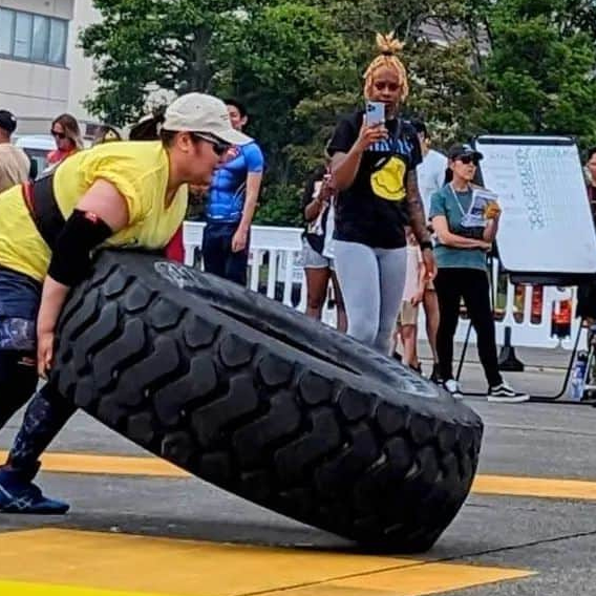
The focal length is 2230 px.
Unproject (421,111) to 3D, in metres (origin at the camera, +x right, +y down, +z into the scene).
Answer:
(2.97, -4.48, 53.67)

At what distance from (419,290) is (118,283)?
768 cm

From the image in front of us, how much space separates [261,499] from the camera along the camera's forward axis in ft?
22.2

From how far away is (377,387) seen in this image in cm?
680

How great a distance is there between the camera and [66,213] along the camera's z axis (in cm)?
724

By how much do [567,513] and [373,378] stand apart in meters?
1.18

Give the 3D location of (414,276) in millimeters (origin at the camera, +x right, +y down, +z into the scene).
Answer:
(776, -142, 14807)

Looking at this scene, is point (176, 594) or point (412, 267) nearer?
point (176, 594)

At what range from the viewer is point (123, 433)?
6817mm

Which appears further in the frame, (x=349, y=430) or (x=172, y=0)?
(x=172, y=0)

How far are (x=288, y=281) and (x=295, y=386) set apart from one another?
13.6 m

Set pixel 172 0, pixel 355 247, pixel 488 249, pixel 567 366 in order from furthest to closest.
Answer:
pixel 172 0, pixel 567 366, pixel 488 249, pixel 355 247

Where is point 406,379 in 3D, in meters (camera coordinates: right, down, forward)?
(0.36, 0.27, 7.51)

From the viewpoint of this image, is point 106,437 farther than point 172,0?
No

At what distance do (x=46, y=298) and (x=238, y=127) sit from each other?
6.97 m

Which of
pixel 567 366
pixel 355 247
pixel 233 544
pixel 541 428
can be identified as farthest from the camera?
pixel 567 366

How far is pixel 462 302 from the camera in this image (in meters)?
15.3

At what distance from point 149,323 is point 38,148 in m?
27.9

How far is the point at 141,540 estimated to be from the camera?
719 cm

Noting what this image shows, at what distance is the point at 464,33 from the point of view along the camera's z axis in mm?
57781

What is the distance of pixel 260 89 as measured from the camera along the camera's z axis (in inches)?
2309

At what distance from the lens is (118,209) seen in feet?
22.7

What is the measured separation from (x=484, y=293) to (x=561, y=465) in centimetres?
407
